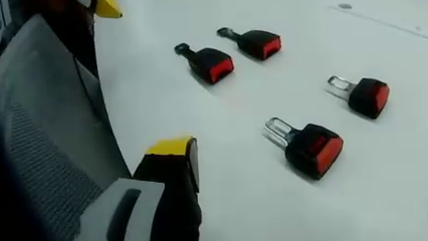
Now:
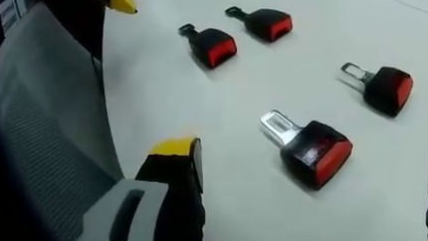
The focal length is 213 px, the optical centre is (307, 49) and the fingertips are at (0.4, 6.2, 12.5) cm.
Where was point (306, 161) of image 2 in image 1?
[307, 155]
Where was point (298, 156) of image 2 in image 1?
[300, 151]
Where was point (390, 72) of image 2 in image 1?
[369, 82]
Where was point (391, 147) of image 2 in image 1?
[375, 143]
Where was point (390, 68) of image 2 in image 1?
[369, 79]
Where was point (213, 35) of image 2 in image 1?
[211, 54]
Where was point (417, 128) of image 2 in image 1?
[396, 127]
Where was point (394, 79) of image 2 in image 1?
[372, 88]
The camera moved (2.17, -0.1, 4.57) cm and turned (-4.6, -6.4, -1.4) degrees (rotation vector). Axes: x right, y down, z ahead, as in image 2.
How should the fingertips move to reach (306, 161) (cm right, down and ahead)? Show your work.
In image 1: (307, 155)
Lens distortion: large, but it mostly cancels out here
Without the rotation = (307, 155) rotated by (4.6, 6.4, 1.4) degrees = (328, 135)
Parallax in y = 135 - 161 = -26 px
Pixels from centre = 135 - 49 = 86 px
Depth = (focal length * move down - pixels from centre * move ahead) / parallax = (213 * (-0.1) - 86 * 4.57) / (-26) = (-21.3 - 393.02) / (-26) = -414.32 / (-26) = 15.9 cm
Right of the camera: about -0.1 cm
Down from the camera: about 9.3 cm
Offset = (right, down, depth) - fingertips = (-0.1, 9.3, 15.9) - (0.4, 6.2, 12.5) = (-0.5, 3.1, 3.4) cm
Between the fingers? no
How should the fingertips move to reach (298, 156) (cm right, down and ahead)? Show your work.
In image 1: (300, 151)
Lens distortion: large, but it mostly cancels out here
Without the rotation = (300, 151) rotated by (4.6, 6.4, 1.4) degrees = (321, 131)
Parallax in y = 131 - 156 = -25 px
Pixels from centre = 131 - 49 = 82 px
Depth = (focal length * move down - pixels from centre * move ahead) / parallax = (213 * (-0.1) - 82 * 4.57) / (-25) = (-21.3 - 374.74) / (-25) = -396.04 / (-25) = 15.8 cm
Right of the camera: about -0.7 cm
Down from the camera: about 8.7 cm
Offset = (right, down, depth) - fingertips = (-0.7, 8.7, 15.8) - (0.4, 6.2, 12.5) = (-1.1, 2.5, 3.3) cm
Between the fingers? no
